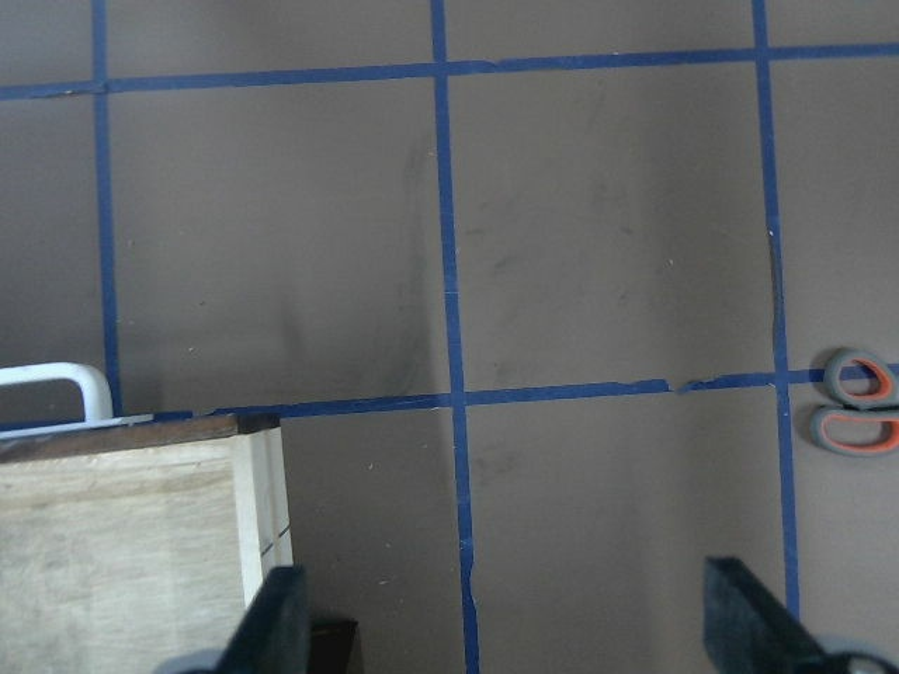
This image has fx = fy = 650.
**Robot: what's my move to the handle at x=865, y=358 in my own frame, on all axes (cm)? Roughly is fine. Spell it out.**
Right by twenty-nine centimetres, up by one centimetre, forward by thirty-two centimetres

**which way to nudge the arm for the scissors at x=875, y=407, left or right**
Right

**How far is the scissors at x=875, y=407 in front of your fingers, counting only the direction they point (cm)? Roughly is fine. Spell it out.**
Thirty-two centimetres

